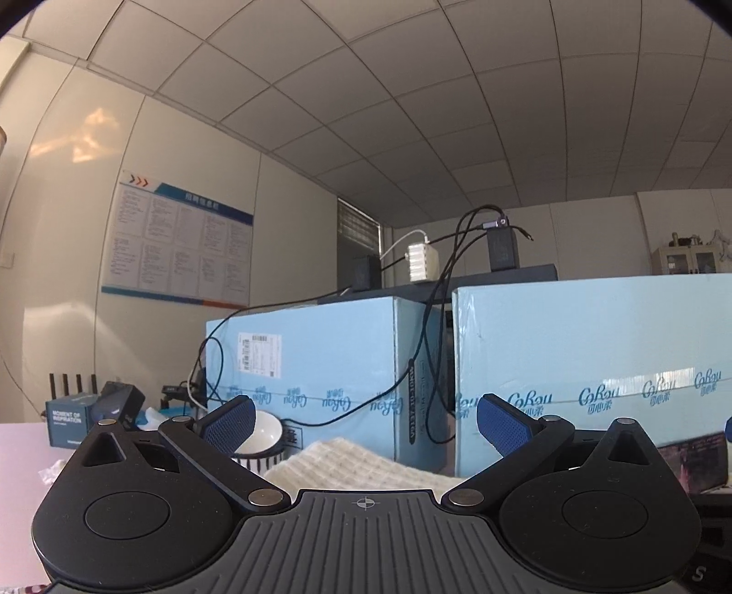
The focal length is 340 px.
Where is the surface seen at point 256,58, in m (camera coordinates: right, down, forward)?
(-0.677, -1.552, 1.559)

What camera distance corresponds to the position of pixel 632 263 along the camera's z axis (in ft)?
9.85

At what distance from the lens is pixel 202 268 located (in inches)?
83.24

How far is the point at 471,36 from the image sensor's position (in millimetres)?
1401

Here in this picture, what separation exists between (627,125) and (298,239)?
311.9 centimetres

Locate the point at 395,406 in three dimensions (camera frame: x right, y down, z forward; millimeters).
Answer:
(35, 115, 415)

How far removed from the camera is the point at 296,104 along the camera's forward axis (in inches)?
81.39

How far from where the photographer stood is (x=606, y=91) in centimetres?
158.4

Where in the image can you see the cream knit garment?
(352, 466)

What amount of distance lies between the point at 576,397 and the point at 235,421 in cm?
35.4

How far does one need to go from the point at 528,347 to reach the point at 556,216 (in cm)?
397.7

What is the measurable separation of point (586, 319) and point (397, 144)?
106.70 inches

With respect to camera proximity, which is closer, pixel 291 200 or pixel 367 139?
pixel 367 139

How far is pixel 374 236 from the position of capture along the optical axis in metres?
4.28

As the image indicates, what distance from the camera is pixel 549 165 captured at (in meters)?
2.76

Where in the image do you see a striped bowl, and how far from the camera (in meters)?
(261, 445), 0.489 meters

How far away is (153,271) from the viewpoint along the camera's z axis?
178.5 cm

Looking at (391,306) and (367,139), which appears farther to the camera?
(367,139)
